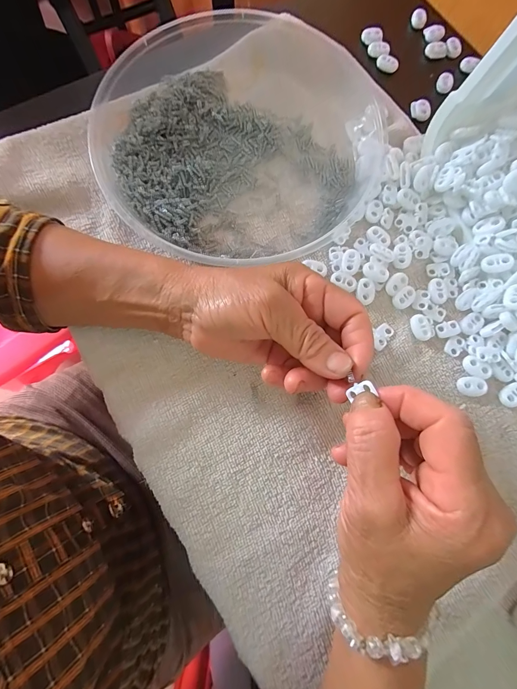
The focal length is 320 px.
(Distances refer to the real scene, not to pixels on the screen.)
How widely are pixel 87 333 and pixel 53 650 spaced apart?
0.20 m

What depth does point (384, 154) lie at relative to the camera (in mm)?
283

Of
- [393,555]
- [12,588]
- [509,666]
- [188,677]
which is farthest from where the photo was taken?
[188,677]

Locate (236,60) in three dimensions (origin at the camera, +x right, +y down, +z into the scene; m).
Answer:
(-0.021, -0.269, 0.301)

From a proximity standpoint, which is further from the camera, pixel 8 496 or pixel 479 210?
pixel 479 210

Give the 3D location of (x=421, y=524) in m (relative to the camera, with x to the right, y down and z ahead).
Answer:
(0.069, 0.076, 0.133)

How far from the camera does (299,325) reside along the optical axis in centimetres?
17.5

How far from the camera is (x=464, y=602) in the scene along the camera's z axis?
21.2 cm

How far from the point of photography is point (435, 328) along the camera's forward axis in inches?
10.32

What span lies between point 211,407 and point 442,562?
162 millimetres

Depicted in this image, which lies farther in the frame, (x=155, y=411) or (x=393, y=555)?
(x=155, y=411)

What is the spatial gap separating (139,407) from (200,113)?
0.26 meters

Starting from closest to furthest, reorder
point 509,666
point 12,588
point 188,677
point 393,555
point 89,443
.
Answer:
point 393,555, point 12,588, point 509,666, point 89,443, point 188,677

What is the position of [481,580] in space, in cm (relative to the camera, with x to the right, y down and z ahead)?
(15.2, 16.0, 21.5)

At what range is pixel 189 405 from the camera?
0.778 ft

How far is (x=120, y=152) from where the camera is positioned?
26.3 centimetres

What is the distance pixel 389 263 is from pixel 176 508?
0.26 metres

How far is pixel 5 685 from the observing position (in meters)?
0.16

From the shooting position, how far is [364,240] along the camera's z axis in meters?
0.28

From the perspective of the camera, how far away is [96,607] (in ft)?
0.72

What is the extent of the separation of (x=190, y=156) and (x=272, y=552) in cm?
32.4

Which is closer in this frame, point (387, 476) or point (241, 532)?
point (387, 476)

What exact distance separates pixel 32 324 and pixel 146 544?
0.833 ft
